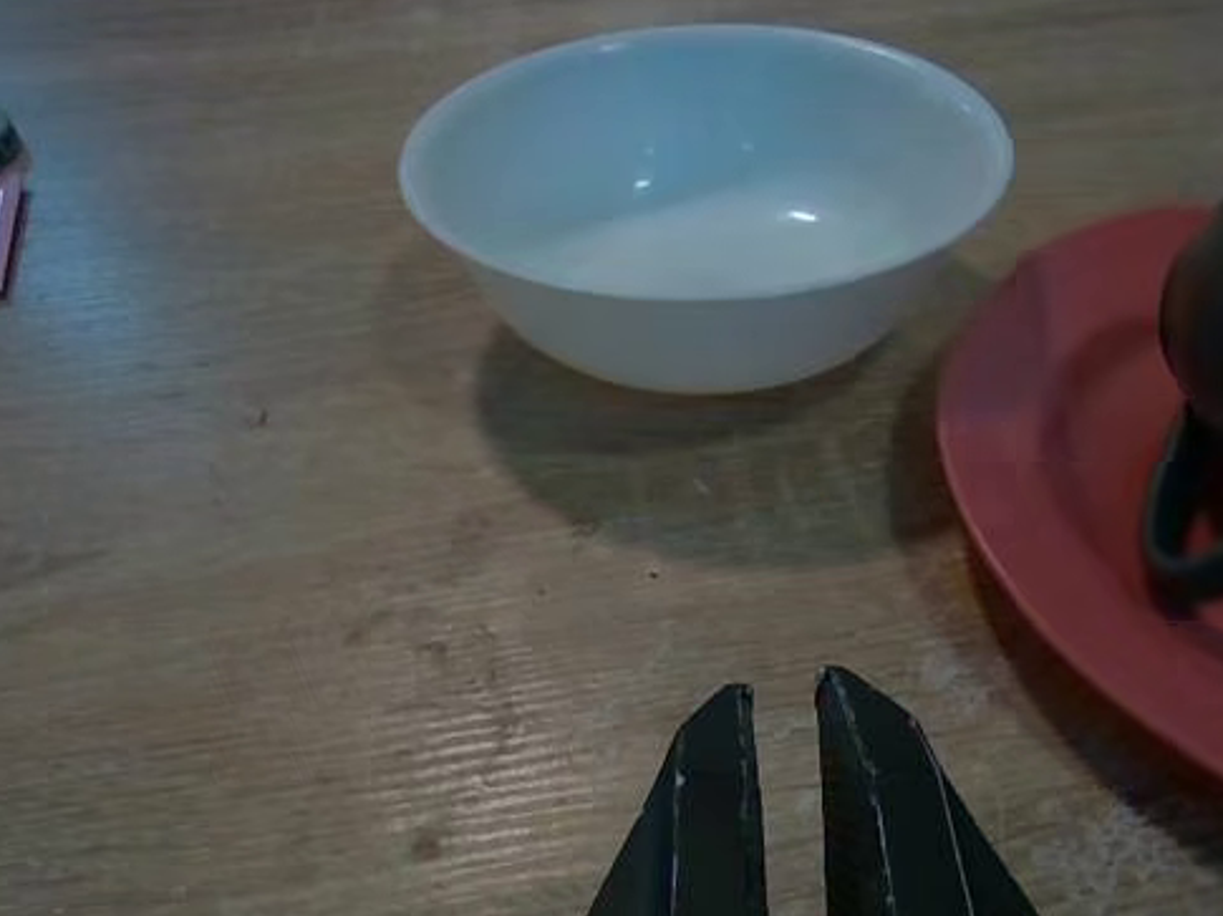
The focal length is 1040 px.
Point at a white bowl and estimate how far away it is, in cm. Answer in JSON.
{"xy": [712, 205], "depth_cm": 31.1}
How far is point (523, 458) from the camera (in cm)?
24.9
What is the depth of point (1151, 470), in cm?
23.2
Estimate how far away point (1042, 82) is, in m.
0.397
